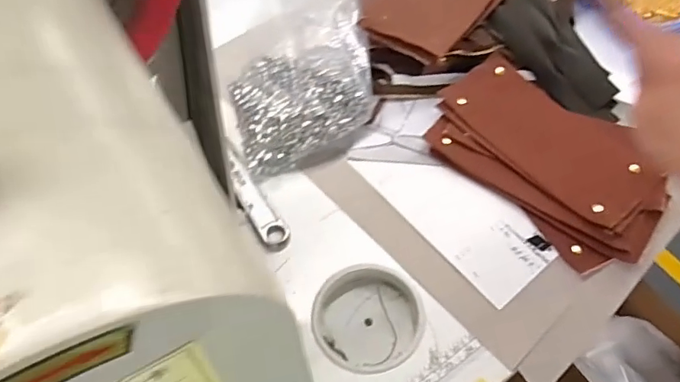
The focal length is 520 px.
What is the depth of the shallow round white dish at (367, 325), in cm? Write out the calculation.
Edge pixels: (310, 319), (424, 319)
Physical span ≈ 11.3 cm
Span in pixels = 424 − 310 = 114 px
Distance = focal length × physical span / span in pixels = 520 × 11.3 / 114 = 51.5 cm
